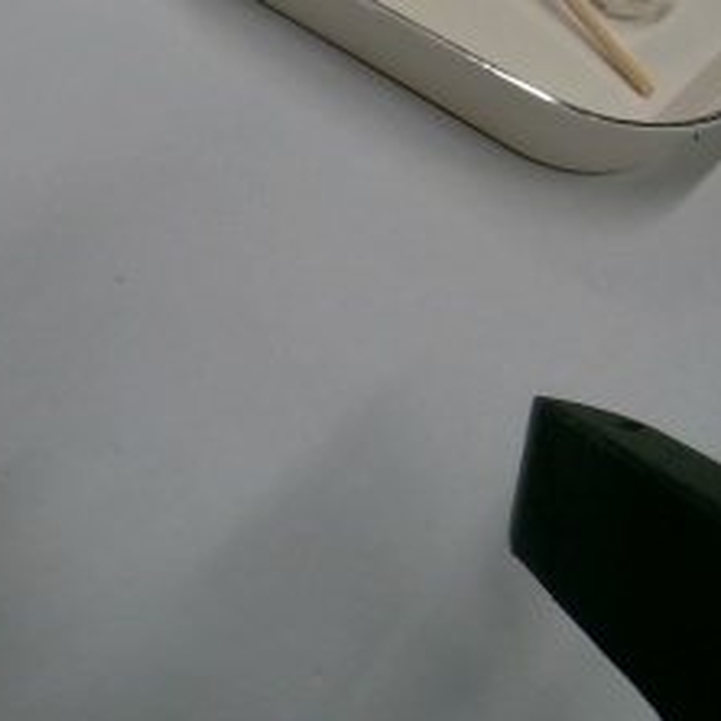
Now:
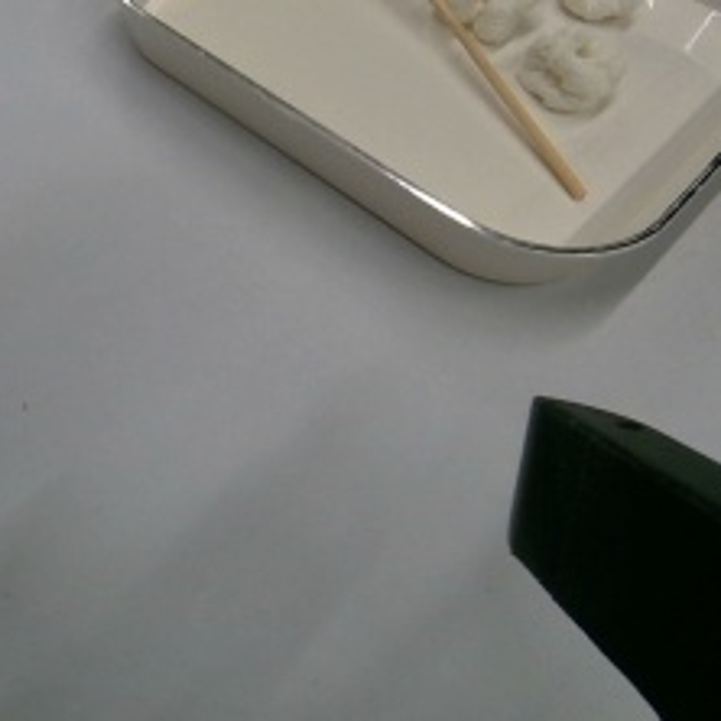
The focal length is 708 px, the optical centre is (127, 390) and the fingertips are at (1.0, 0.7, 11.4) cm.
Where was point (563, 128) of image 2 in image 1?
[629, 32]
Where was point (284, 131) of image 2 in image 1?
[357, 28]
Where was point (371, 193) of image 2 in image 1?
[446, 83]
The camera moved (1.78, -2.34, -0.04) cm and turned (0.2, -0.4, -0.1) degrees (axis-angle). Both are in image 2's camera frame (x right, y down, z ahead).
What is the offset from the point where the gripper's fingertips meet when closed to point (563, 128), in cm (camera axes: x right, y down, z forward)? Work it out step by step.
Same point in image 1: (629, 32)
Lens distortion: small
With the camera's turn undone = (629, 32) rotated by (-0.2, 0.4, 0.1) degrees = (636, 34)
Disparity in y = 34 − 128 = -94 px
Pixels from centre = 34 − 390 = -356 px
Depth = (focal length × move down − pixels from centre × move ahead) ÷ disparity = (708 × (-2.34) − (-356) × (-0.04)) ÷ (-94) = (-1656.72 − 14.24) ÷ (-94) = -1670.96 ÷ (-94) = 17.8 cm
Right of the camera ≈ 11.1 cm
Down from the camera ≈ -6.7 cm
From the fingertips = (right, down, depth) − fingertips = (11.1, -6.7, 17.8) − (1.0, 0.7, 11.4) = (10.1, -7.4, 6.4) cm
Is that point where the fingertips would close? no
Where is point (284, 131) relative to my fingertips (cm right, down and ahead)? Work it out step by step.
Same point in image 1: (357, 28)
Lens distortion: small
With the camera's turn undone = (357, 28) rotated by (-0.2, 0.4, 0.1) degrees = (363, 31)
Disparity in y = 31 − 131 = -100 px
Pixels from centre = 31 − 390 = -359 px
Depth = (focal length × move down − pixels from centre × move ahead) ÷ disparity = (708 × (-2.34) − (-359) × (-0.04)) ÷ (-100) = (-1656.72 − 14.36) ÷ (-100) = -1671.08 ÷ (-100) = 16.7 cm
Right of the camera = (x − centre x) × depth ÷ focal length = (284 − 127) × 16.7 ÷ 708 = 3.7 cm
Down from the camera = (y − centre y) × depth ÷ focal length = (131 − 390) × 16.7 ÷ 708 = -6.1 cm
From the fingertips = (right, down, depth) − fingertips = (3.7, -6.1, 16.7) − (1.0, 0.7, 11.4) = (2.7, -6.8, 5.3) cm
Is that point where the fingertips would close? no
